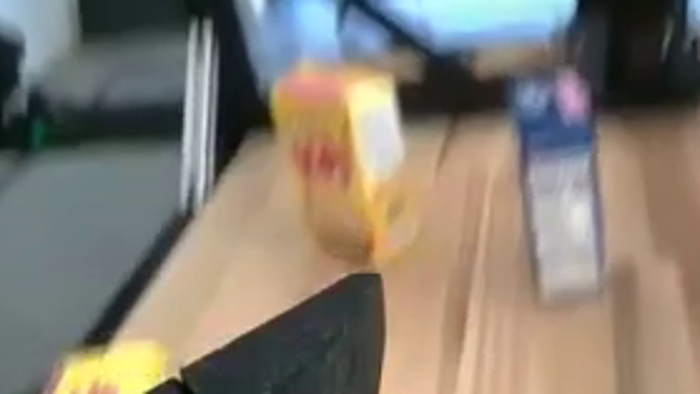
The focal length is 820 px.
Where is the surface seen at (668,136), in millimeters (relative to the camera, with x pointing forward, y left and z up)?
(631, -261, 49)

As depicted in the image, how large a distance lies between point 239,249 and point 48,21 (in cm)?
361.9

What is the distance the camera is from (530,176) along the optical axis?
1.465 ft

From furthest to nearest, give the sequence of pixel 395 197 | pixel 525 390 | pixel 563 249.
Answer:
pixel 395 197 > pixel 563 249 > pixel 525 390

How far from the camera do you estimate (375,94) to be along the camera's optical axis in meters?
0.518

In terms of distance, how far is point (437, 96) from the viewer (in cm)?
74.6

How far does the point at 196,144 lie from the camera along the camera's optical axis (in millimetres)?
721

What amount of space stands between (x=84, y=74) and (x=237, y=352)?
389.3cm

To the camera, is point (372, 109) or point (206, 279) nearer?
point (372, 109)

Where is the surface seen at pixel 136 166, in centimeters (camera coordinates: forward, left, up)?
(78.4, 18.3, 2.8)

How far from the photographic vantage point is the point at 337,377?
0.091m

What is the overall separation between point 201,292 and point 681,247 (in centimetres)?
32.6

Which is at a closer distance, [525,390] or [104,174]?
[525,390]

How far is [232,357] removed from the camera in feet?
0.276

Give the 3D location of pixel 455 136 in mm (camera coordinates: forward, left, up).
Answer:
(710, -94, 53)

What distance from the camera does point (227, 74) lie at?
0.750 metres

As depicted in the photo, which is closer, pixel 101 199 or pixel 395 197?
pixel 395 197

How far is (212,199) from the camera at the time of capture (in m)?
0.703

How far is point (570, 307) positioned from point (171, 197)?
1.212 feet

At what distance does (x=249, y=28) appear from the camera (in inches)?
28.94

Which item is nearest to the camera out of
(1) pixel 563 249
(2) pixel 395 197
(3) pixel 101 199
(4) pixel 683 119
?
(1) pixel 563 249

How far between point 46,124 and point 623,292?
60.6 centimetres

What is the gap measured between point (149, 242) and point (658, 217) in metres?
0.382
